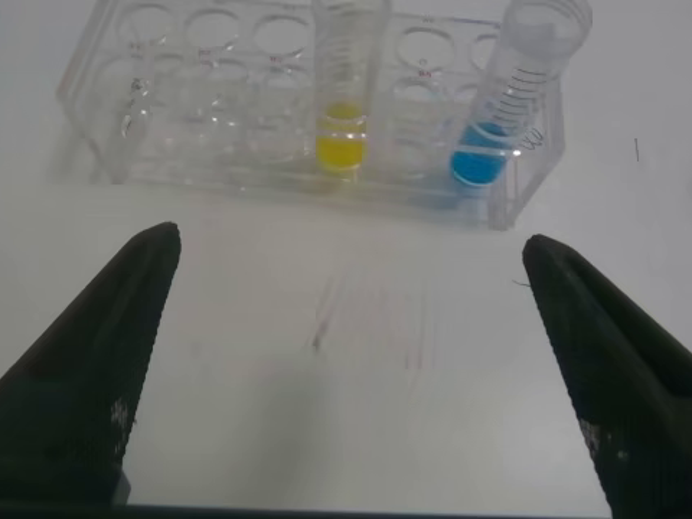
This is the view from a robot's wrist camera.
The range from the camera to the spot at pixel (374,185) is 11.1 inches.
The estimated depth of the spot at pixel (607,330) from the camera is 3.6 inches.
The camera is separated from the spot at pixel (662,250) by 10.9 inches.
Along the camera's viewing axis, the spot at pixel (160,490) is 8.3 inches out.
